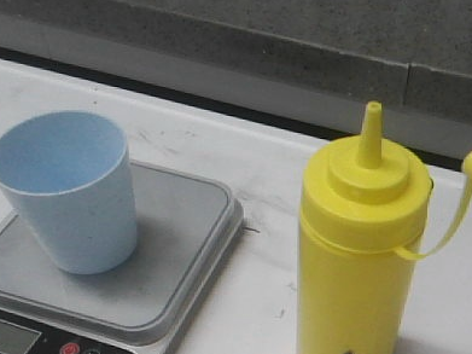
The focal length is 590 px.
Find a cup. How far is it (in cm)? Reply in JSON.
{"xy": [59, 166], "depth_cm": 36.6}
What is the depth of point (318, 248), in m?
0.266
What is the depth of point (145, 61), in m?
0.566
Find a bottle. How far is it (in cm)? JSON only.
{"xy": [366, 185], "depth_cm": 25.4}
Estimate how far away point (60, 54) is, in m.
0.598
